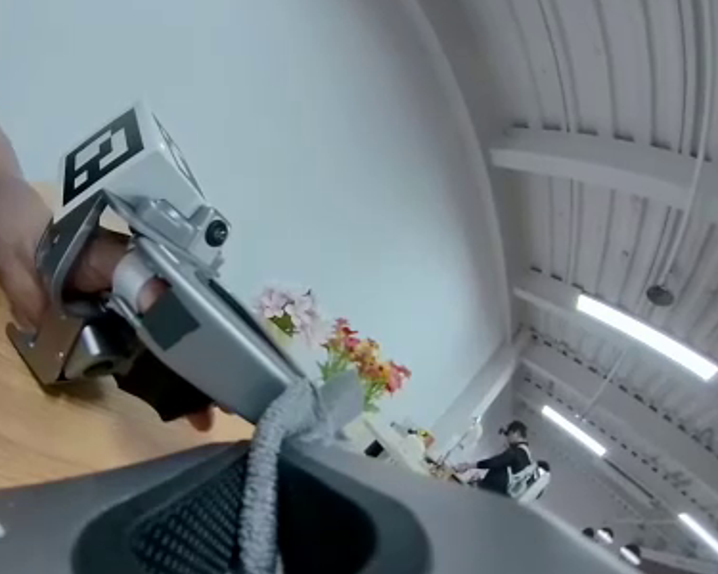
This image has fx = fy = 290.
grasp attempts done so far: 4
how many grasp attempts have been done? 4 grasp attempts
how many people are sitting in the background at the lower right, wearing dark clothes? There is one person sitting there.
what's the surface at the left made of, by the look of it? Light brown wood
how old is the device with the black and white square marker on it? Can't tell its age from the photo.
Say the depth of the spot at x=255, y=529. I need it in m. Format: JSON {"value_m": 0.07}
